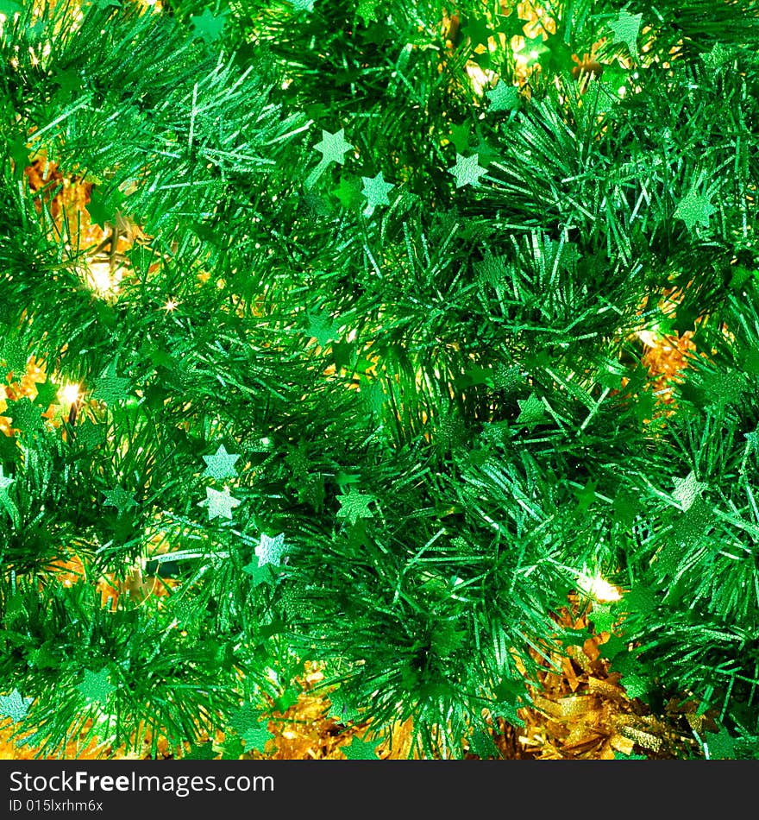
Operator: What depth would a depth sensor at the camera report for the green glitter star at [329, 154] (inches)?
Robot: 16.6 inches
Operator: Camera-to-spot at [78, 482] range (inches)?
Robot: 16.5 inches
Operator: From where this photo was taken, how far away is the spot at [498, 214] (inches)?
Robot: 16.9 inches
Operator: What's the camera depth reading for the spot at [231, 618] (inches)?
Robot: 16.6 inches
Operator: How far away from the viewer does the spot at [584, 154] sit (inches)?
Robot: 16.6 inches
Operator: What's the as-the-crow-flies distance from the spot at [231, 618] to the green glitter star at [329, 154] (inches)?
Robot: 6.3 inches
